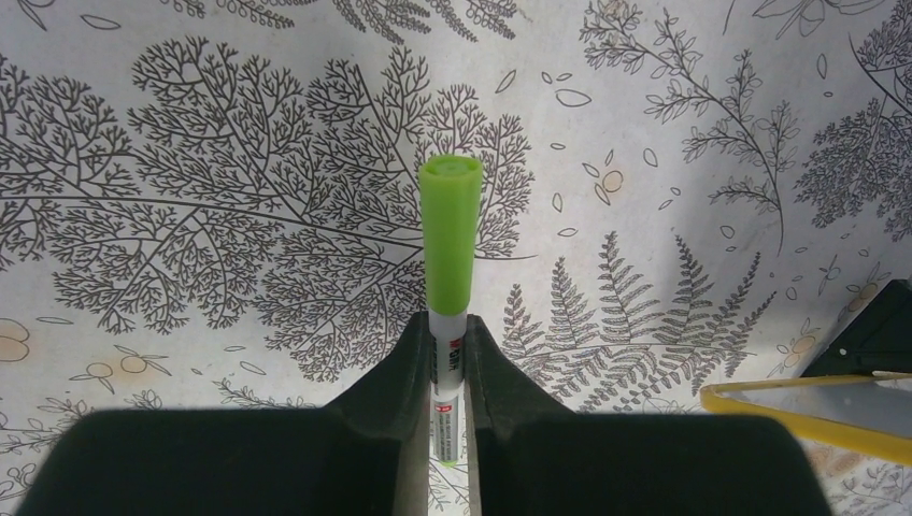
how far the marker from gripper fingers
(Unit: millimeters)
Answer: 70 millimetres
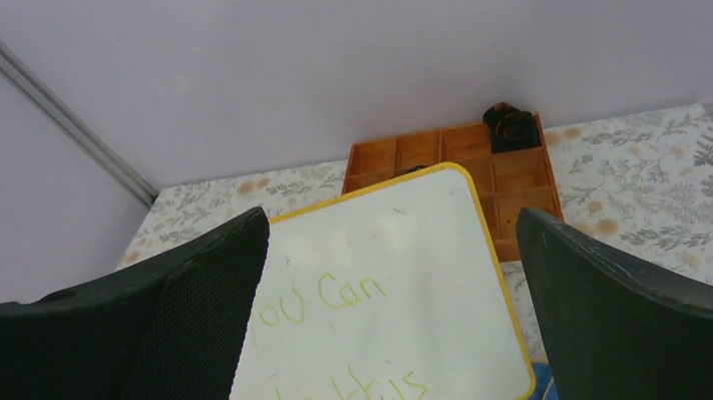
how far the whiteboard @ (384, 319) from gripper fingers
(Unit: millimeters)
Answer: 346 millimetres
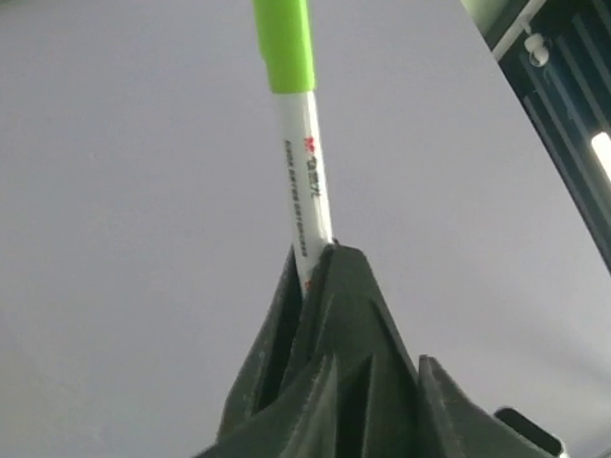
how far the marker from gripper fingers
(Unit: millimeters)
Answer: 89 millimetres
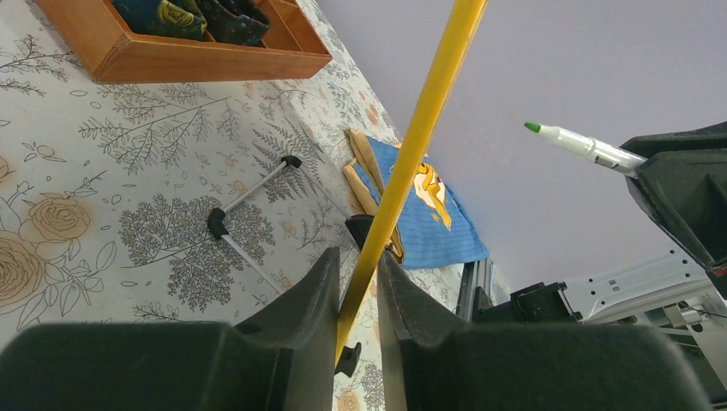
how far the marker from gripper fingers
(Unit: millimeters)
Answer: 125 millimetres
